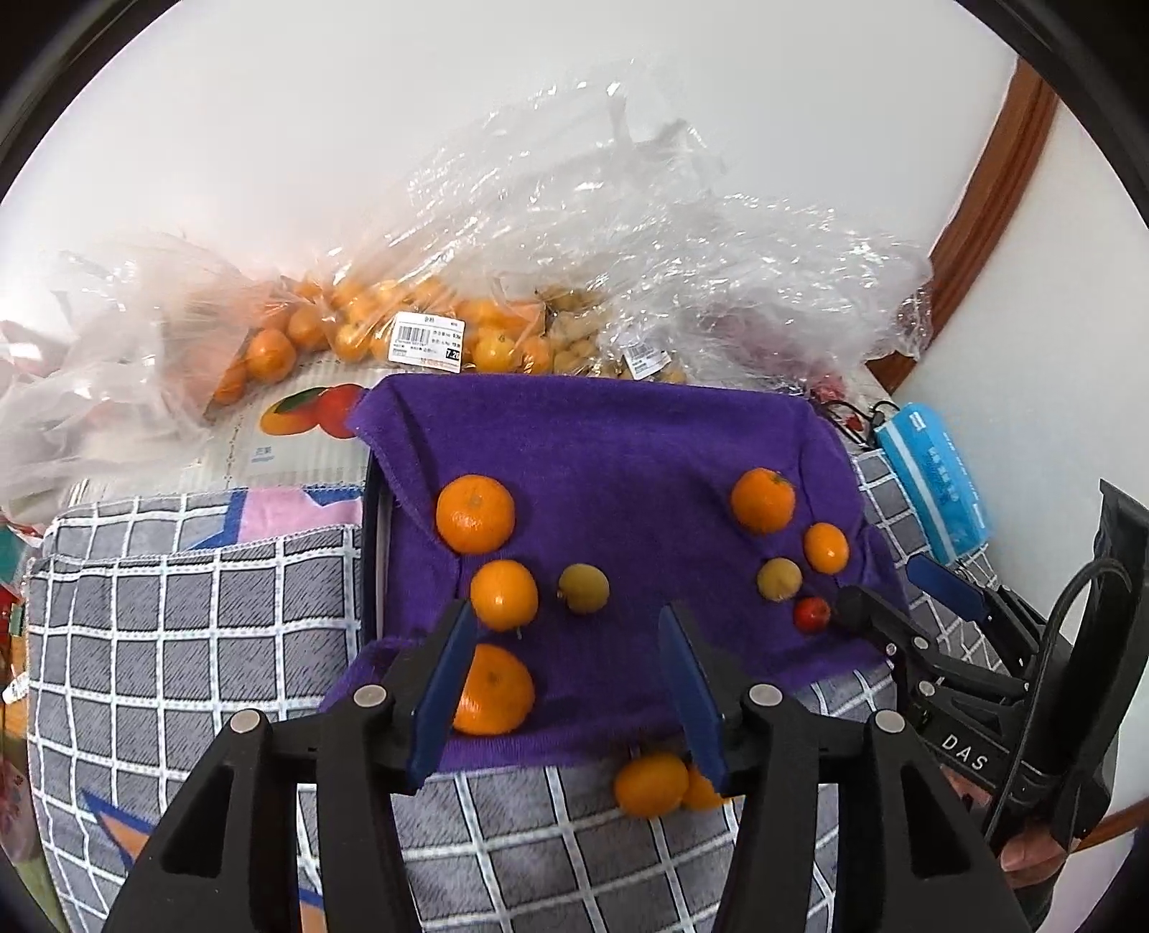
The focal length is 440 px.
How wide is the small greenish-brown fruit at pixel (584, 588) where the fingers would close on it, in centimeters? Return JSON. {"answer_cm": 2.5}
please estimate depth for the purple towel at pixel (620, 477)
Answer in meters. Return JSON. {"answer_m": 0.277}
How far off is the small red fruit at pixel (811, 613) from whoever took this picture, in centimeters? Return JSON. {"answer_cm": 23.4}
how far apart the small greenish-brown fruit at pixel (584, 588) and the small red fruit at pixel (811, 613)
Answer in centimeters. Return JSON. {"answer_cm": 14.6}
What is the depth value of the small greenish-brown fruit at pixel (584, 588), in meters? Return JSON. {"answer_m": 0.211}
